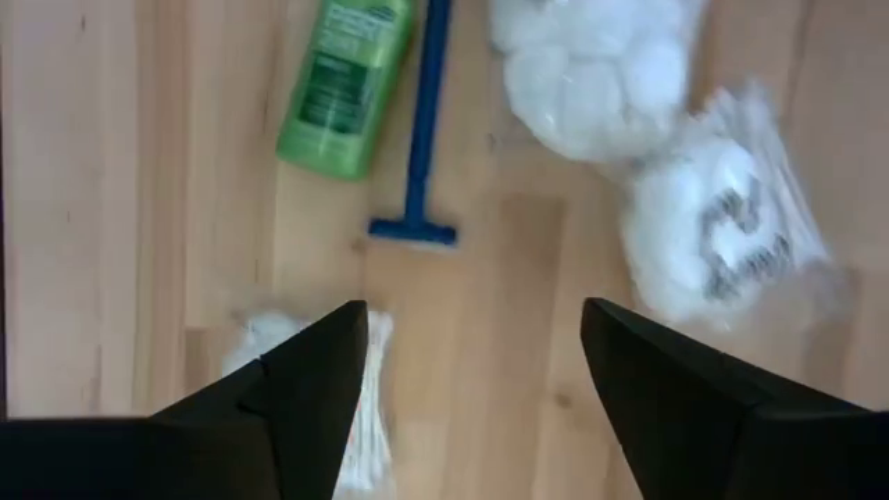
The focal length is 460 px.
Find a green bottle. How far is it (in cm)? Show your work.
Position in the image: (345, 81)
Opposite edges: (302, 67), (391, 94)
Size in the image = √((391 - 302)² + (94 - 67)²) = 93 px
True size ≈ 3.6 cm
Depth = focal length · true size / size in the image = 460 · 3.6 / 93 = 17.8 cm
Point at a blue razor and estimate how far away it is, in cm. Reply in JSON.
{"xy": [424, 132], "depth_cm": 19.7}
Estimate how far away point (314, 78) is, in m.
0.179
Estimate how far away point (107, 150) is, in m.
0.214
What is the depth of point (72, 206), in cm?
21.8
